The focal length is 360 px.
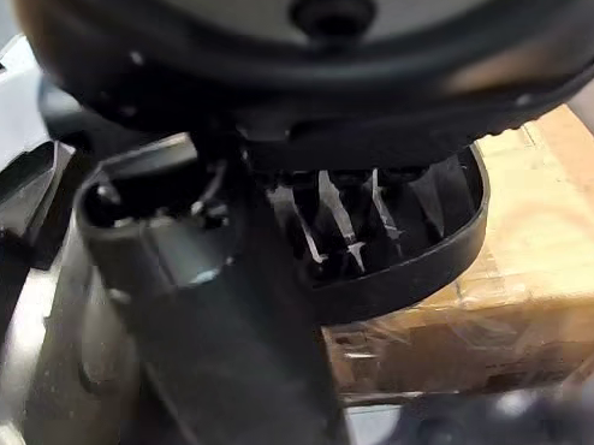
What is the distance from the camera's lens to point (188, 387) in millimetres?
70

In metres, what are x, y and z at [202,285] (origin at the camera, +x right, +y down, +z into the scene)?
(-0.016, 0.011, 0.061)

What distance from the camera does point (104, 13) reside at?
5.0cm

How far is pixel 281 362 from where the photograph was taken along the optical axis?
0.071 m

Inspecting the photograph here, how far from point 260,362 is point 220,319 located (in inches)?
0.51

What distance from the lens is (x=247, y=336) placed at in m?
0.066

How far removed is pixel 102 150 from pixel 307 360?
0.057 meters

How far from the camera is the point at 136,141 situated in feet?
0.218

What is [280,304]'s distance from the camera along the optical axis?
0.069 metres

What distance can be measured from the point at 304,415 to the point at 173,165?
0.058 m

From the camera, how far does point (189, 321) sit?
0.063 metres

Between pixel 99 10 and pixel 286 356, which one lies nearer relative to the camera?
pixel 99 10

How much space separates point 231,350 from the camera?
0.067m

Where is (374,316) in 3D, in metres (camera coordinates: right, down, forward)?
(0.025, 0.030, 0.114)

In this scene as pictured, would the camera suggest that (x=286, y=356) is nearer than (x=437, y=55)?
No

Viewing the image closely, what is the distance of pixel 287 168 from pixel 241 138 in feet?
0.039

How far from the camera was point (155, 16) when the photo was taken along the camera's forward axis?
50mm

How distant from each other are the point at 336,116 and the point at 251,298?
3.4cm

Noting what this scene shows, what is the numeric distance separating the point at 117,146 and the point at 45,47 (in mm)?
17

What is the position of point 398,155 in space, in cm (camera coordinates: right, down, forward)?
(1.9, -1.3, 6.9)
